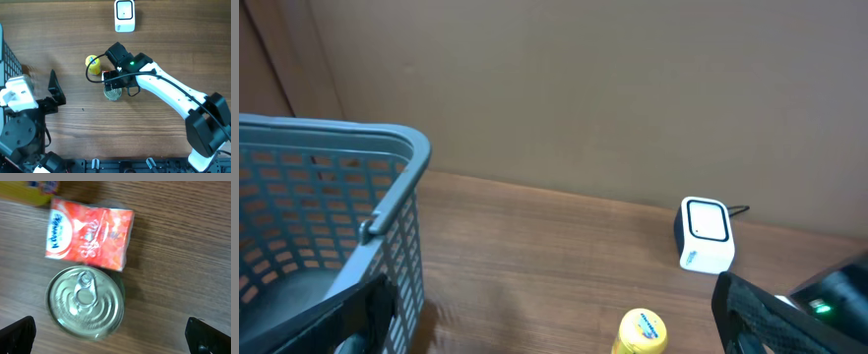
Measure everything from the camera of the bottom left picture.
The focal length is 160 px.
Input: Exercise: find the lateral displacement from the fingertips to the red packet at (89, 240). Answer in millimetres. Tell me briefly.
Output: From here, 18 millimeters to the left.
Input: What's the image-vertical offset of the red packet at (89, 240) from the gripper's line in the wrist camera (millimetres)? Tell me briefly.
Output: Looks like 37 millimeters up.
